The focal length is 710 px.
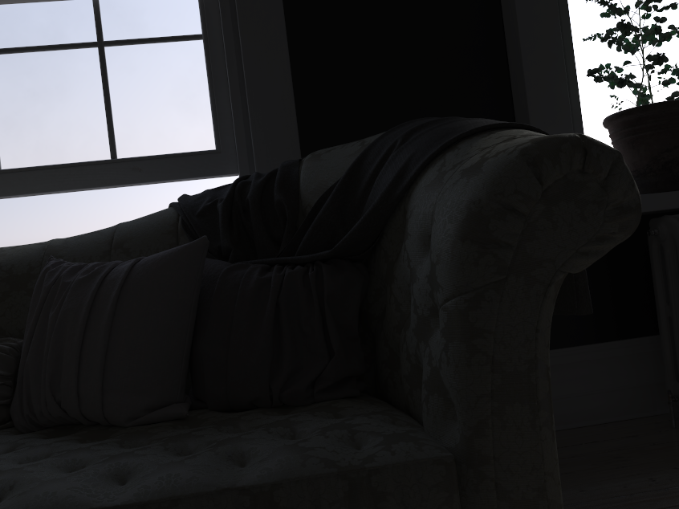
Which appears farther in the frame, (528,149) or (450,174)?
(450,174)

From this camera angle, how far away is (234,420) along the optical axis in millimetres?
1556

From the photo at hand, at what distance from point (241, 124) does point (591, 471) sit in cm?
175

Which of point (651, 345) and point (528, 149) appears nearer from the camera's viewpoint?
point (528, 149)

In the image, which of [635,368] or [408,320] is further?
[635,368]

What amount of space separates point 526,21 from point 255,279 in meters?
1.78

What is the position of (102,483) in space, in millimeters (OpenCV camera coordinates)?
(-409, 395, 1208)

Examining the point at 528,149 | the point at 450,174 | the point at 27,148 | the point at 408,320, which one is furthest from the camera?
the point at 27,148

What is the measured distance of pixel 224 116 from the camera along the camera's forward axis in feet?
9.09

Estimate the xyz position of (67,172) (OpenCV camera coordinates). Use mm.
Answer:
(-1028, -310, 2667)

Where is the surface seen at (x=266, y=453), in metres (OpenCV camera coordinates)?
(-0.13, 0.36, 1.27)

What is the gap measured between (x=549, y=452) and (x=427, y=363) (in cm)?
28

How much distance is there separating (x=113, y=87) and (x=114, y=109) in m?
0.09

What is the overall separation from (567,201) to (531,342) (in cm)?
25

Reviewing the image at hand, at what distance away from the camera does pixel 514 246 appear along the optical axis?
122 centimetres

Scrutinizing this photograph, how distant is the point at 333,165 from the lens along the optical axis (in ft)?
6.52

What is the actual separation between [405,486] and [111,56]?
85.6 inches

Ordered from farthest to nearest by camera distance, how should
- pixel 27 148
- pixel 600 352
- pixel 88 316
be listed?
pixel 600 352 → pixel 27 148 → pixel 88 316

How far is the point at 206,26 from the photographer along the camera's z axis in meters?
2.78

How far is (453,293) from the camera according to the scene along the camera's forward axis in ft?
4.12

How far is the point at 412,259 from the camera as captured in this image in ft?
5.02

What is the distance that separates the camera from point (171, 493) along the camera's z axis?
1149mm

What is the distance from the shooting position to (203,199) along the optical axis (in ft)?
7.16
